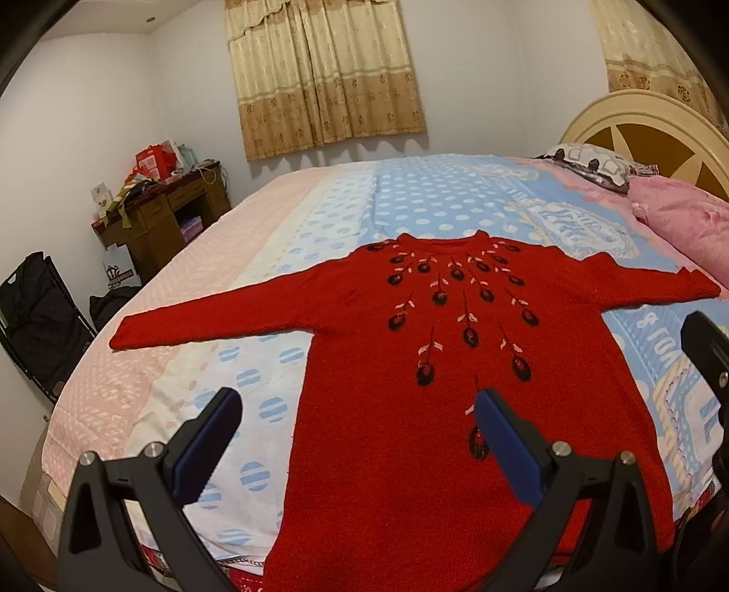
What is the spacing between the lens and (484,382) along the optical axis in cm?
23.9

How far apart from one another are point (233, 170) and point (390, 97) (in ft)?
4.978

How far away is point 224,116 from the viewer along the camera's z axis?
1824 mm

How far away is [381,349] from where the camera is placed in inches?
11.55

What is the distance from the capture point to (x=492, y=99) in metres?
1.564

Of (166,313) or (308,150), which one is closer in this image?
(166,313)

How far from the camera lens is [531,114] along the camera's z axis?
5.015 feet

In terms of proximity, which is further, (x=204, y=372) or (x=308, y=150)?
(x=308, y=150)

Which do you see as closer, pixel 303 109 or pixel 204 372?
pixel 204 372

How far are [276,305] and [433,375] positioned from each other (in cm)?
24.2

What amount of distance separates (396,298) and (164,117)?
3.053 m

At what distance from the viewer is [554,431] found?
0.590 feet

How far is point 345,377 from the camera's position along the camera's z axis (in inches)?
10.76

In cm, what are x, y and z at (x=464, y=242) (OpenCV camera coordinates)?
(19.2, -12.1, 45.7)

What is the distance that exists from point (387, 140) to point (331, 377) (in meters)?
2.229

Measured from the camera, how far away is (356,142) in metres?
1.988

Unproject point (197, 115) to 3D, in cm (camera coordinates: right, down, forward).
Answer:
(-147.1, -180.0, 179.0)

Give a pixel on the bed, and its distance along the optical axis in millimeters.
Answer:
(432,200), 661 millimeters
